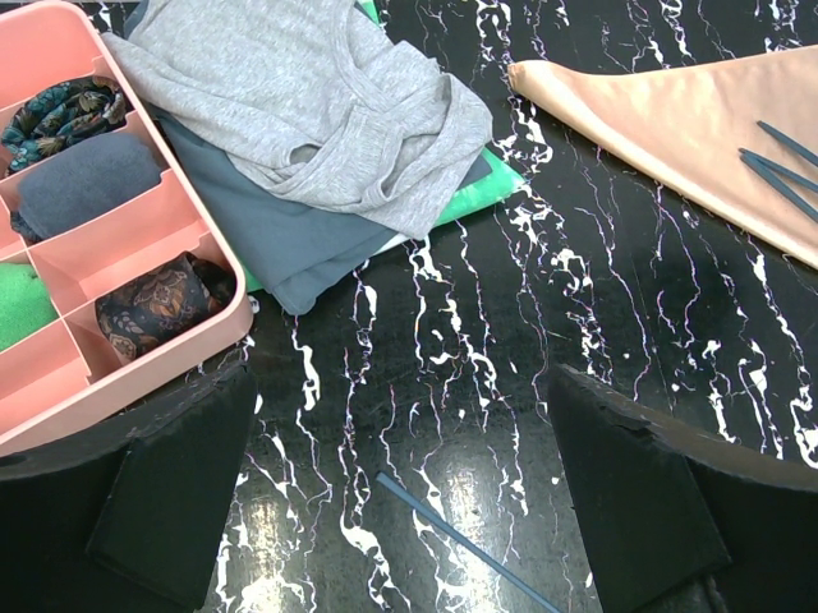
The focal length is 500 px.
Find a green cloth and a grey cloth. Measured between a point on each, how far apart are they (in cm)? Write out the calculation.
Green cloth: at (27, 309), depth ~ 32.3 cm
Grey cloth: at (109, 169), depth ~ 34.9 cm
Gap in the image plane ~ 10.7 cm
Depth gap = 34.9 - 32.3 = 2.6 cm
Distance = sqrt(gap in the image plane**2 + depth gap**2) = sqrt(10.7**2 + 2.6**2) = 11.0 cm
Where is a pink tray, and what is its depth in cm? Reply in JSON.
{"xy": [64, 379], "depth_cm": 37.8}
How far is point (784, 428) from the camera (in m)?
0.424
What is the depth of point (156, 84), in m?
0.396
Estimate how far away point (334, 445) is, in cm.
38.8
